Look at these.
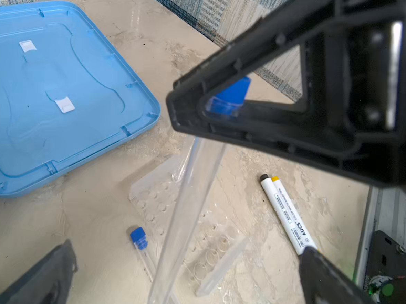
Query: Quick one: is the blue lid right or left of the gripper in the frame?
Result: left
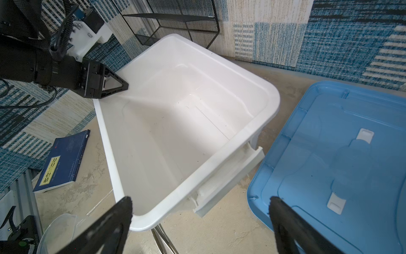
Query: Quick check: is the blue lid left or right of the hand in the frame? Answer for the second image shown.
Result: right
